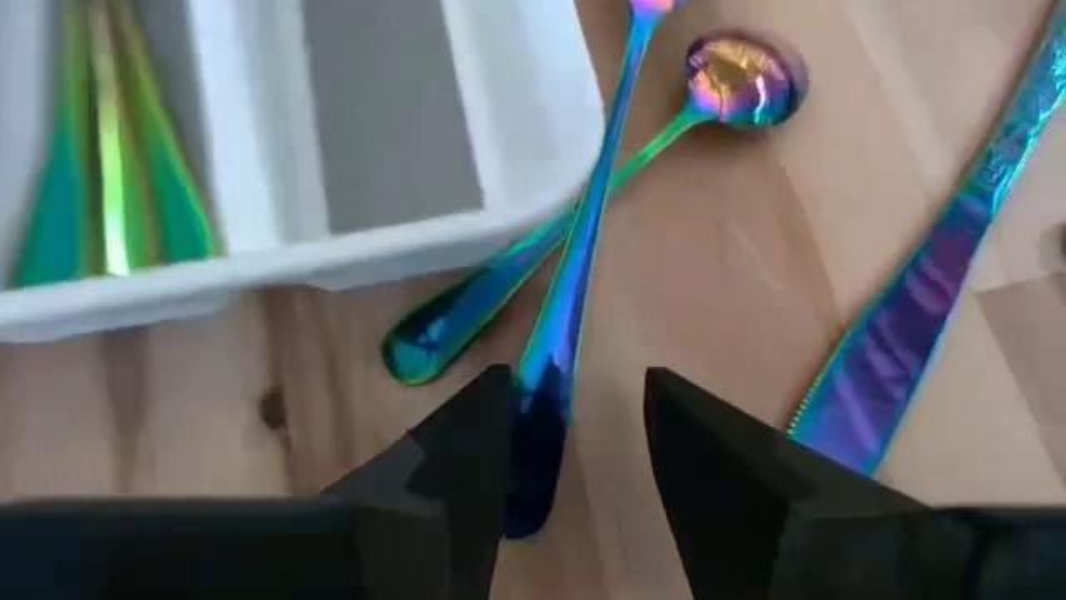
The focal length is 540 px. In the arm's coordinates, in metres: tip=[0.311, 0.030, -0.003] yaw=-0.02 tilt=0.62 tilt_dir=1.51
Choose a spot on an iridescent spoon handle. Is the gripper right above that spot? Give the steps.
Iridescent spoon handle: at (567, 317)
Going straight down, the gripper lands at: (579, 392)
Error right in the picture ≈ -0.002 m
Error up in the picture ≈ 0.015 m
Picture right, in the arm's axes = (cos(yaw), sin(yaw)) = (cos(-0.02), sin(-0.02)) = (1.000, -0.020)
Picture up, in the arm's axes = (-sin(yaw), cos(yaw)) = (0.020, 1.000)
Move = error right · picture right + error up · picture up = -0.002 · (1.000, -0.020) + 0.015 · (0.020, 1.000) = (-0.002, 0.015) m
New position = tip + move = (0.311, 0.030) + (-0.002, 0.015) = (0.309, 0.045) m
Length of the move = √((-0.002)² + 0.015²) = 0.015 m
Lined up (within 0.02 m)? 0.015 < 0.02, so yes
